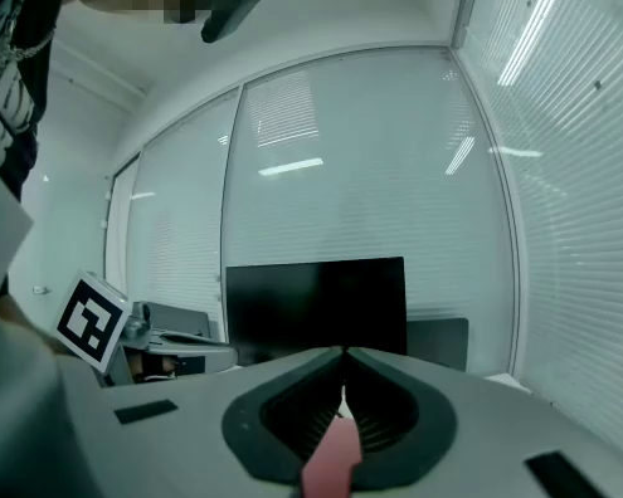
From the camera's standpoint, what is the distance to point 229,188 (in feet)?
3.077

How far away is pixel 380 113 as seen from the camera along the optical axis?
2.268 feet

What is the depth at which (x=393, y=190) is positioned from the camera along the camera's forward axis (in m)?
0.646

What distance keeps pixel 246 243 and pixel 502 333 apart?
112.2 centimetres

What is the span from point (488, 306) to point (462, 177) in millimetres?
488

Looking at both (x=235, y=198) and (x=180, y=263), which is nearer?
(x=235, y=198)

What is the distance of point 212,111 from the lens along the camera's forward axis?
3.644 feet

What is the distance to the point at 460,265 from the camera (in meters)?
0.536

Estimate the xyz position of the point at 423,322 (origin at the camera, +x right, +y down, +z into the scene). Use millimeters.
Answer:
(357, 239, 520)

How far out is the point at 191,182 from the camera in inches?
42.11

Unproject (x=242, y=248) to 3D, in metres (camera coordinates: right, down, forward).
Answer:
(-0.319, -0.004, 0.868)

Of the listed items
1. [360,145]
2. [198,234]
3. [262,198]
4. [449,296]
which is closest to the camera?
[449,296]

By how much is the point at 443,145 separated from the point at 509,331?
0.766m

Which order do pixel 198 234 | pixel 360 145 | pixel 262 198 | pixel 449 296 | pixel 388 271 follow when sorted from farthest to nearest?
pixel 198 234 > pixel 262 198 > pixel 360 145 > pixel 449 296 > pixel 388 271

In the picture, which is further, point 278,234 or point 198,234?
point 198,234

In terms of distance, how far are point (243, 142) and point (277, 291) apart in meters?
0.826

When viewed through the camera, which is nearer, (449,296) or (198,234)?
(449,296)

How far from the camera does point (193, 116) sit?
1201mm

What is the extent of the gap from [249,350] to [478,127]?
125.1cm

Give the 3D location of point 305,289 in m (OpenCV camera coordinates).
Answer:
(-0.020, 0.120, 0.552)

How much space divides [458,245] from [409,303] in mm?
273

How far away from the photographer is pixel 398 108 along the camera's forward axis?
0.665 m

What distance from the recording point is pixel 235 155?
95.3 centimetres
